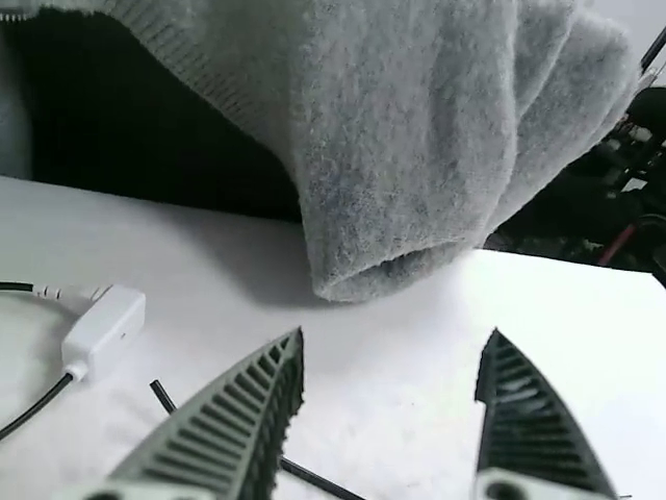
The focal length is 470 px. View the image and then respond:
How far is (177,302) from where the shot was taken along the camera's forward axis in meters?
0.25

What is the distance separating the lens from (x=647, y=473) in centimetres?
29.9

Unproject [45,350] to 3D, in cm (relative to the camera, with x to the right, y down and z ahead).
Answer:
(-12.3, 4.6, 20.8)

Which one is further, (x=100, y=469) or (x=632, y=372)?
(x=632, y=372)

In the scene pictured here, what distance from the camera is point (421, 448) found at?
0.25 metres

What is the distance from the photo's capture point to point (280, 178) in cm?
32.9

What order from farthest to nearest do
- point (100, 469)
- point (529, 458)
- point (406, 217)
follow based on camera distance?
point (406, 217) → point (100, 469) → point (529, 458)

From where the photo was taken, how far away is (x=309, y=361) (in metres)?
0.25

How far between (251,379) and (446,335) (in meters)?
0.23

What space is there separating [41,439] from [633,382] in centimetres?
38.1

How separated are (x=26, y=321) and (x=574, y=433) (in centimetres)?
22.1

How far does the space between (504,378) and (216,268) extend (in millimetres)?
200

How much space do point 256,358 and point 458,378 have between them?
0.21 meters

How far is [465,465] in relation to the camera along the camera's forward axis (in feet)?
0.82

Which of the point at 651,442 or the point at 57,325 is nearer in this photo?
the point at 57,325

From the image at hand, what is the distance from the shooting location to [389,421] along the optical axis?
249mm

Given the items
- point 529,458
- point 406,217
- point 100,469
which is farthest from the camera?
point 406,217

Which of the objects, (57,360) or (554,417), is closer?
(554,417)

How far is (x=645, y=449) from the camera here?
313mm

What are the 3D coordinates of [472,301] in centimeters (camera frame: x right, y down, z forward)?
(10.6, 4.0, 34.0)

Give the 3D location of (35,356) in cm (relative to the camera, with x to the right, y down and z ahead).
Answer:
(-12.5, 4.8, 20.5)

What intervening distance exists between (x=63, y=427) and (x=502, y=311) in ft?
0.92

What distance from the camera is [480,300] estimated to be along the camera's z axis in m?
0.34
